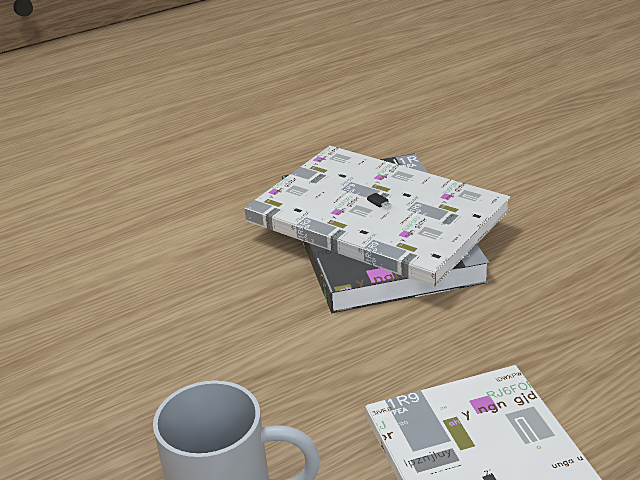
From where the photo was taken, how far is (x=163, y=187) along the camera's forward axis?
1.049 meters

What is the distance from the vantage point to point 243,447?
59.9 centimetres

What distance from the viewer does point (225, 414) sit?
66.0 centimetres

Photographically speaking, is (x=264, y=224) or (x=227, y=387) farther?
(x=264, y=224)

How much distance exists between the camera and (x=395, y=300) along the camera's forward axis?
0.852 metres

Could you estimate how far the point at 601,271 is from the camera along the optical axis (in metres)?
0.870

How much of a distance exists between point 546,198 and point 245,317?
1.147 feet

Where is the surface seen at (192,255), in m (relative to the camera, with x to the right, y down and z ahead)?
(-0.126, 0.015, 0.934)

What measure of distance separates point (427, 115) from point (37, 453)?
640 millimetres

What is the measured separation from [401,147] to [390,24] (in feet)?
1.274

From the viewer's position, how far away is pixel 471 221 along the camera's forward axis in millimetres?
883

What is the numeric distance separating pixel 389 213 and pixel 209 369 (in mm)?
236

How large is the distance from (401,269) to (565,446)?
22.8cm

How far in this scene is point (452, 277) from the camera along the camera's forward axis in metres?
0.856

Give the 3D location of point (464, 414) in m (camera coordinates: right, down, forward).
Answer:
(0.109, 0.131, 0.711)

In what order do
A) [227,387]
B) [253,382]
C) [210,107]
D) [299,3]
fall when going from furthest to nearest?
[299,3], [210,107], [253,382], [227,387]

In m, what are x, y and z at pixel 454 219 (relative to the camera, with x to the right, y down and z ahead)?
(0.126, -0.019, 0.887)

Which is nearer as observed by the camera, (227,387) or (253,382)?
(227,387)

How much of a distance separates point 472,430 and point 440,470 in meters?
0.046

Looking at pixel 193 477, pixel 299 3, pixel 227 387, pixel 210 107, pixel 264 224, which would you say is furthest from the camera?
pixel 299 3

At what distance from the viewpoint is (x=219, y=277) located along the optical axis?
2.952ft

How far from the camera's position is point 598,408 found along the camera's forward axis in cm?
72.5
